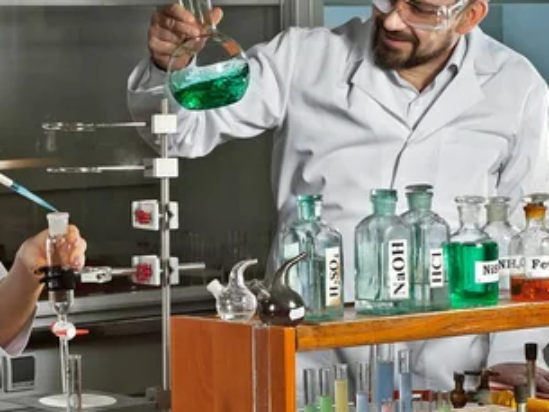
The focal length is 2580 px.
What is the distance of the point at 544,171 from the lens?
5245 mm

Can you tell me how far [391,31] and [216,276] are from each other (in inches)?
74.0

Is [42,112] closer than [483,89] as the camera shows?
No

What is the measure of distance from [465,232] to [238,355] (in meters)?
0.43

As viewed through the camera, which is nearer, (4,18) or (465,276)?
(465,276)

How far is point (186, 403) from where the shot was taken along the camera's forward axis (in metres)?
3.36

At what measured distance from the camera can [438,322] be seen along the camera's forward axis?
11.0 feet

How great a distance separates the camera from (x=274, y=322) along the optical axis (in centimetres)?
319

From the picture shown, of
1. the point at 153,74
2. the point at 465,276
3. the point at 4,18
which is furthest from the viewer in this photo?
the point at 4,18

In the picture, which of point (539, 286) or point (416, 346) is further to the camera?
point (416, 346)

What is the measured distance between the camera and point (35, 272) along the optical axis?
374 cm

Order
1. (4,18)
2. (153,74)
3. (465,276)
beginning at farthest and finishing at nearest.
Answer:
(4,18)
(153,74)
(465,276)

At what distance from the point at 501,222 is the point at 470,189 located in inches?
64.1

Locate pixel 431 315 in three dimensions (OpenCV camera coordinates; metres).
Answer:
(0.20, 0.14, 3.35)

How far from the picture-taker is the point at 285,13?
6669 mm

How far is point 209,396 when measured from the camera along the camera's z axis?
130 inches

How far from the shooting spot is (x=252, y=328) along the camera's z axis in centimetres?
320

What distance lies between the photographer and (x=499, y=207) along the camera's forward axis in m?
3.58

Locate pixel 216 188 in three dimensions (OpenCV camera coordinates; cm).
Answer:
(-15, -5, 675)

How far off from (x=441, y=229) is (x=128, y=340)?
302 cm

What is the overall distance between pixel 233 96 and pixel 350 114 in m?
1.50

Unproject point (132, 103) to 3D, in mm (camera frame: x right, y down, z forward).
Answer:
(-279, -201, 5058)

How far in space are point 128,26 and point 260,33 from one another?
0.38 meters
